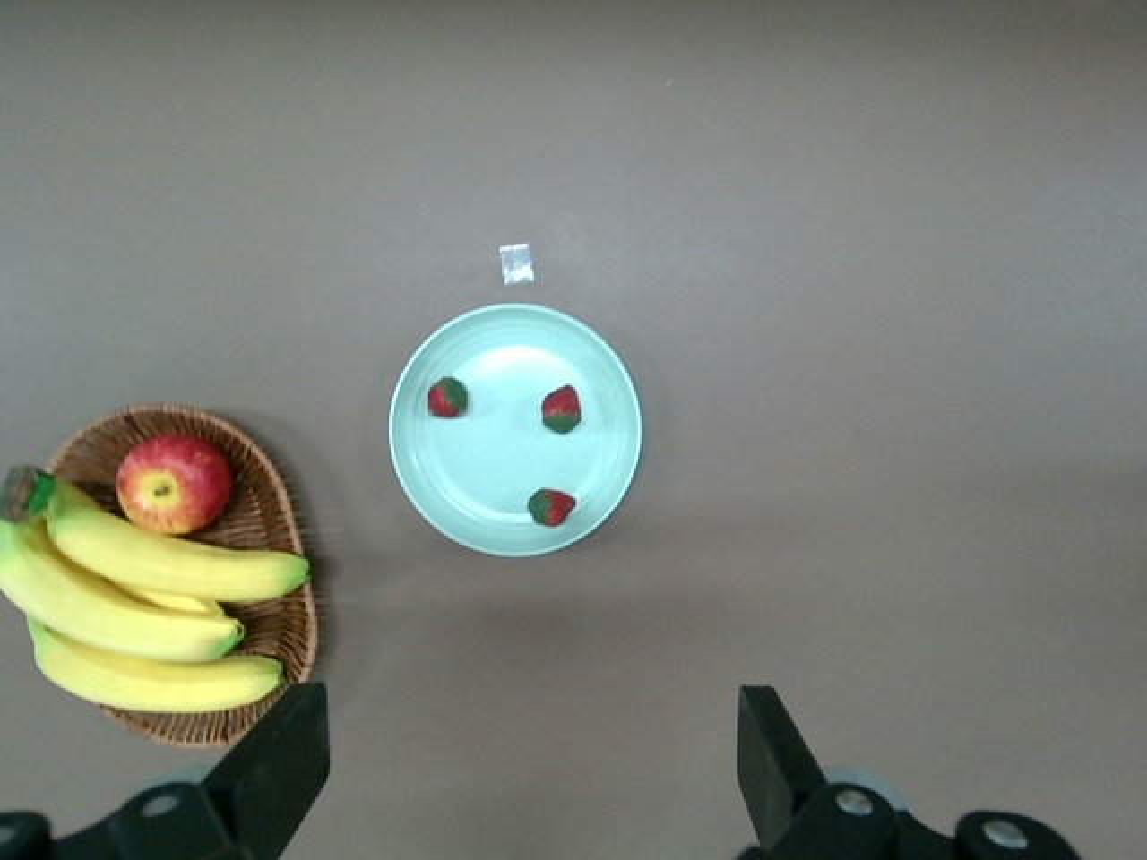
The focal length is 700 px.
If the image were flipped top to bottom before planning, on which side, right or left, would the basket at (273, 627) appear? Left.
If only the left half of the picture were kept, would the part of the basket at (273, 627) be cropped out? No.
